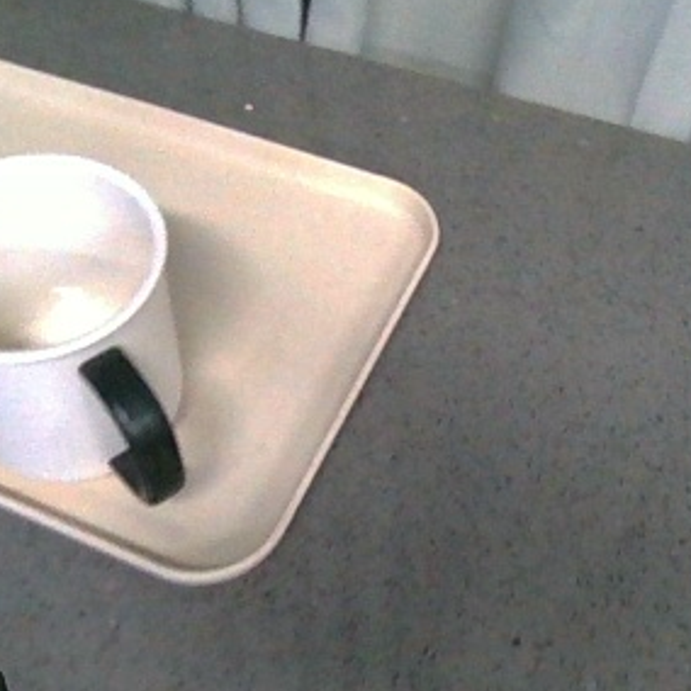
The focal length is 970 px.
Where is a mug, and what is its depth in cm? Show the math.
Location: (23, 268)
Endpoints: (13, 156), (47, 478)
Size in the image = sqrt((47 - 13)^2 + (478 - 156)^2) = 324 px
Actual size: about 11.6 cm
Depth = focal length * actual size / size in the image = 970 * 11.6 / 324 = 34.7 cm
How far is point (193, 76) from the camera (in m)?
0.518
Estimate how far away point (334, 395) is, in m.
0.399
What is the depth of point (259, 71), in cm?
52.1
